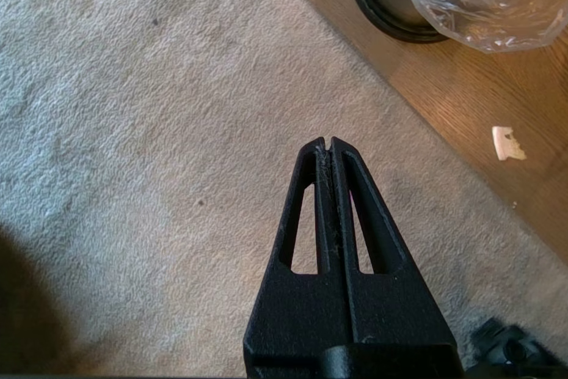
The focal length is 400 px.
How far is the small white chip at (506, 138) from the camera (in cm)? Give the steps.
Physical span ~ 5.1 cm
Edges: (503, 126), (512, 158)
Span in the image = sqrt((512 - 503)**2 + (158 - 126)**2) = 33 px
Depth = focal length * physical span / span in the image = 400 * 5.1 / 33 = 61.8 cm
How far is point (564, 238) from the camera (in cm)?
63.1
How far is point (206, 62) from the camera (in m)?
0.602
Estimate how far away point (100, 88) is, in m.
0.602
